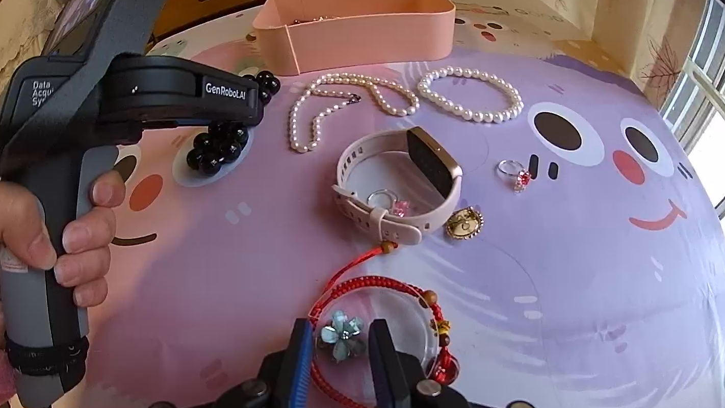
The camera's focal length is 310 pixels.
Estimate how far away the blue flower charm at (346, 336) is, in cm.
13.2
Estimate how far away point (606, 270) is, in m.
0.124
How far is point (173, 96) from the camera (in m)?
0.088
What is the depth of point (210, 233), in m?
0.171
